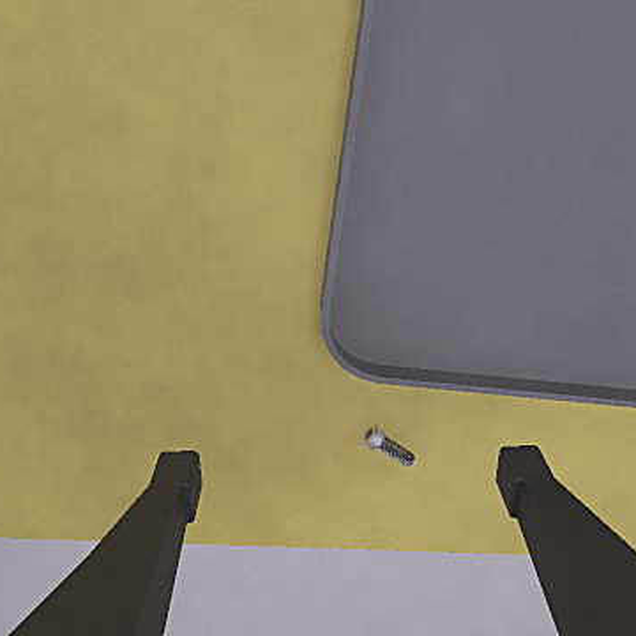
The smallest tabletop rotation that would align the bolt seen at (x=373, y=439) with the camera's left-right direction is 37 degrees.
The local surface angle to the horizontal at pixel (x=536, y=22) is 0 degrees.
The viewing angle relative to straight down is 24 degrees.
